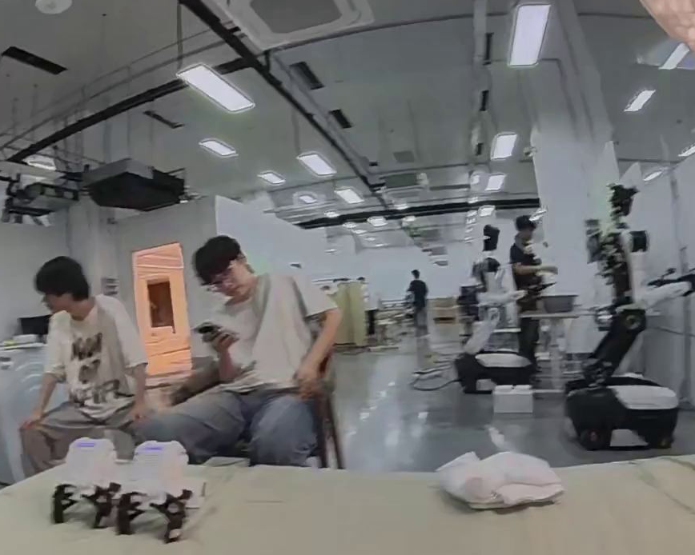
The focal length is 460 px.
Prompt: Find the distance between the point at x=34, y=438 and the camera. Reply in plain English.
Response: I'd say 5.0 feet.

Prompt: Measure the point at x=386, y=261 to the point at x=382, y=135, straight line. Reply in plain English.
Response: Around 7.8 feet, point to point.

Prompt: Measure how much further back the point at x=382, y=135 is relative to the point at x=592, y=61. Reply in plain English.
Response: Depth difference is 8.9 feet.

